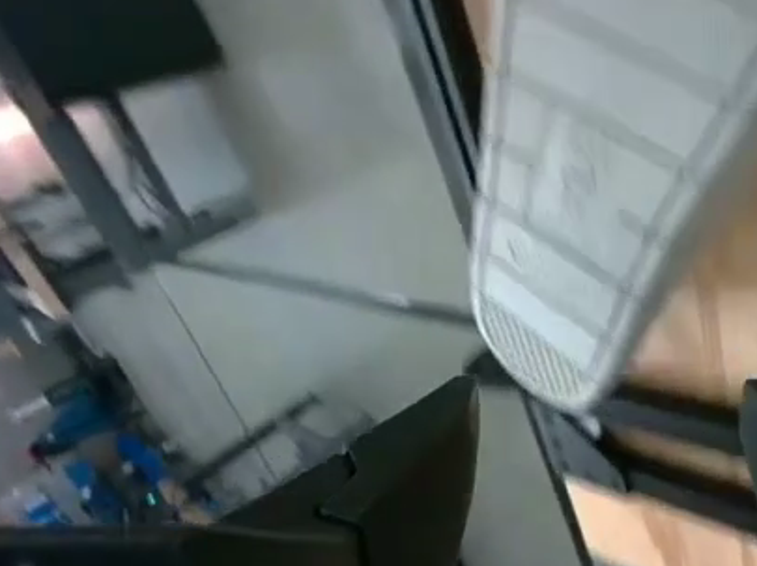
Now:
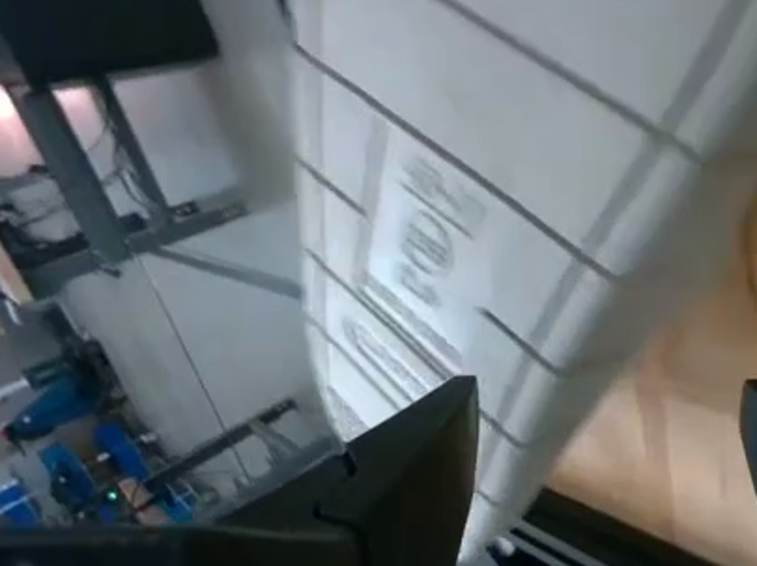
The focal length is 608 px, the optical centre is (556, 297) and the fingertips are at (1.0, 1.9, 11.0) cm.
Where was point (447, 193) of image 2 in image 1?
[592, 146]
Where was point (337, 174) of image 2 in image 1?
[516, 141]
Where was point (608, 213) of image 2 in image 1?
[699, 147]
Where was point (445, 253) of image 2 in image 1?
[591, 182]
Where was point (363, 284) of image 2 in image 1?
[529, 211]
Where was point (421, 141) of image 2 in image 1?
[573, 117]
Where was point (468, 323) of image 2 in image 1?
[603, 226]
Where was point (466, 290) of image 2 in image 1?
[604, 203]
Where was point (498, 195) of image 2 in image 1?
[623, 145]
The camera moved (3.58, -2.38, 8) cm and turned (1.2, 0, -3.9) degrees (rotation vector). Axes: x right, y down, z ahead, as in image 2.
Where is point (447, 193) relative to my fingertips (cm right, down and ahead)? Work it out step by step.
In image 1: (592, 146)
Lens distortion: small
With the camera's turn undone = (592, 146) rotated by (-1.2, 0, 3.9) degrees = (602, 162)
Parallax in x = 602 - 447 = 155 px
Pixels from centre = 602 - 556 = 46 px
Depth = (focal length · move right - pixels from centre · move ahead) / parallax = (608 · 3.58 - 46 · 8) / 155 = (2176.64 - 368) / 155 = 1808.64 / 155 = 11.7 cm
Right of the camera = (x - centre x) · depth / focal length = (447 - 556) · 11.7 / 608 = -2.1 cm
Down from the camera = (y - centre y) · depth / focal length = (193 - 297) · 11.7 / 608 = -2.0 cm
From the fingertips = (right, down, depth) - fingertips = (-2.1, -2.0, 11.7) - (1.0, 1.9, 11.0) = (-3.1, -3.9, 0.7) cm
If I closed now, would that point be between the fingertips? no
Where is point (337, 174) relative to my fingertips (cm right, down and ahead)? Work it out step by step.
In image 1: (516, 141)
Lens distortion: small
With the camera's turn undone = (516, 141) rotated by (-1.2, 0, 3.9) degrees = (526, 152)
Parallax in x = 526 - 337 = 189 px
Pixels from centre = 526 - 556 = -30 px
Depth = (focal length · move right - pixels from centre · move ahead) / parallax = (608 · 3.58 - (-30) · 8) / 189 = (2176.64 - (-240)) / 189 = 2416.64 / 189 = 12.8 cm
Right of the camera = (x - centre x) · depth / focal length = (337 - 556) · 12.8 / 608 = -4.6 cm
Down from the camera = (y - centre y) · depth / focal length = (174 - 297) · 12.8 / 608 = -2.6 cm
From the fingertips = (right, down, depth) - fingertips = (-4.6, -2.6, 12.8) - (1.0, 1.9, 11.0) = (-5.6, -4.5, 1.8) cm
If I closed now, would that point be between the fingertips? no
